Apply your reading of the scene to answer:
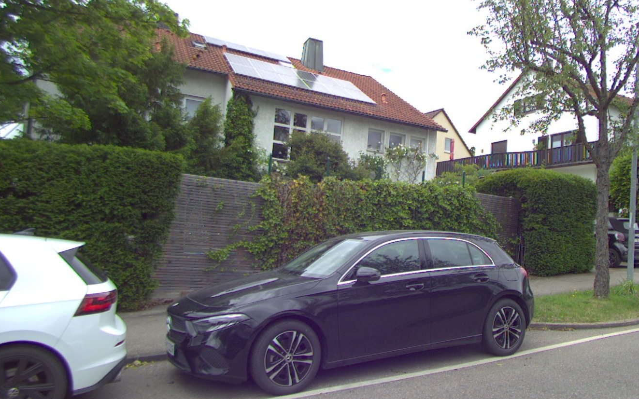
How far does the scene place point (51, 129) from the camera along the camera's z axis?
1380 centimetres

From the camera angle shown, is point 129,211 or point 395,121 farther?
point 395,121

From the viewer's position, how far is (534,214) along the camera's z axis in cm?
1188

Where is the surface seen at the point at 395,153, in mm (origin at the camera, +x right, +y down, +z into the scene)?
(3129, -1832, 19391)

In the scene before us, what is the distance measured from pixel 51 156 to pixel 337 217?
17.2ft

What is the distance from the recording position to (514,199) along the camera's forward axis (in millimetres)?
12709

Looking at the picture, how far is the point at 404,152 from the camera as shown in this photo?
19.7 metres

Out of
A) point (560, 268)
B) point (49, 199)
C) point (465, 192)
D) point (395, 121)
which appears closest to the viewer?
point (49, 199)

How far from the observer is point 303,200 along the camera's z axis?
9765 mm

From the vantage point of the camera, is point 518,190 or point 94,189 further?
point 518,190

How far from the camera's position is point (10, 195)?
711 cm

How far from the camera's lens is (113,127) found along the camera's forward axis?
13.1 meters

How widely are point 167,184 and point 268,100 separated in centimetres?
1021

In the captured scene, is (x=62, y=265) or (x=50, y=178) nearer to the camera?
(x=62, y=265)

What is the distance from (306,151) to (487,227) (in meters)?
6.41

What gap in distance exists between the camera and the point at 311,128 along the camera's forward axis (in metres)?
18.2

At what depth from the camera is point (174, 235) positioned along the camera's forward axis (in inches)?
343

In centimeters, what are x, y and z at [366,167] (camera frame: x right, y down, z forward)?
(184, -119, 1818)

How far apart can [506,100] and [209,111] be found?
8.93 metres

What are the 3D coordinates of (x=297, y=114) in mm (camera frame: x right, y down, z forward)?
(-951, -3585, 21125)

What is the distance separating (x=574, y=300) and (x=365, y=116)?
12.5 m

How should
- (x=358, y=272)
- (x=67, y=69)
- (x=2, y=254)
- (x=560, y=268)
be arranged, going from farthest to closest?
(x=560, y=268) > (x=67, y=69) > (x=358, y=272) > (x=2, y=254)

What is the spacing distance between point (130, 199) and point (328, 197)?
3866mm
